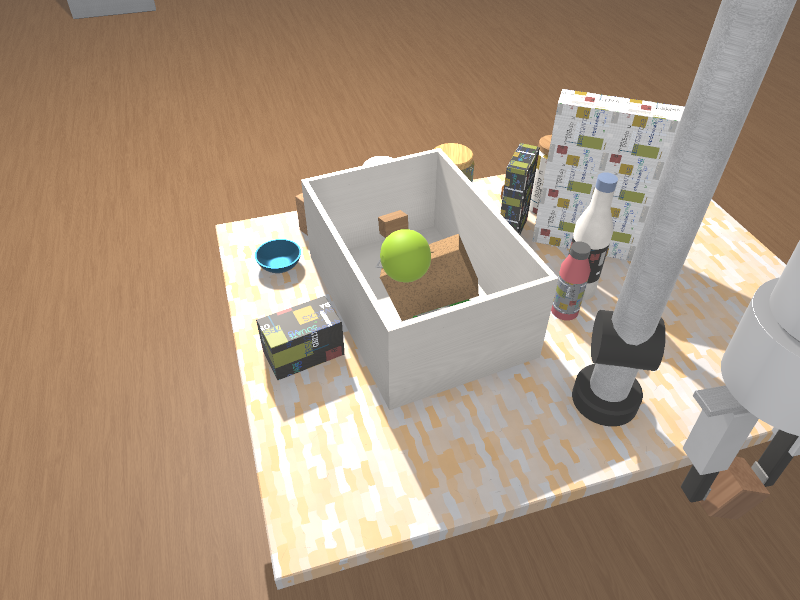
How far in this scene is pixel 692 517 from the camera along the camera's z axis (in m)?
1.502

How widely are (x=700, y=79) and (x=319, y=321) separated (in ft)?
1.964

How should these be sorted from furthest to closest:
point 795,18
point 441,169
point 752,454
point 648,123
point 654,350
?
1. point 795,18
2. point 752,454
3. point 441,169
4. point 648,123
5. point 654,350

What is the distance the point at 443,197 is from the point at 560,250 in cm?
24.6

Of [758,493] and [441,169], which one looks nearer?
[758,493]

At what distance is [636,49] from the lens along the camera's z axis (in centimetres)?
341.3

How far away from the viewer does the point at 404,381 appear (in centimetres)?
91.0

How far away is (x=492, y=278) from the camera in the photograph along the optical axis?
42.36 inches

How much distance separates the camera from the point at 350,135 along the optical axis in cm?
275.9

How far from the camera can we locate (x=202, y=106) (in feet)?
9.654

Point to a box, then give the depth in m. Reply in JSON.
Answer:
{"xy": [301, 337], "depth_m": 0.945}

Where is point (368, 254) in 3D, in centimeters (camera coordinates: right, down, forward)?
(-5.9, -8.5, 119.3)

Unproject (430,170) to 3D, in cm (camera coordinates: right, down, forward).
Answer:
(5.5, -23.6, 116.1)

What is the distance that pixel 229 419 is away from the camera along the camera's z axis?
5.568 ft

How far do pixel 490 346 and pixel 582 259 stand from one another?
0.206 m

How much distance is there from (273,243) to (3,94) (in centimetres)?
261.4

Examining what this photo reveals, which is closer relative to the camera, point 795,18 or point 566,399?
point 566,399

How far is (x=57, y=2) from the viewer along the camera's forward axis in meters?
3.884
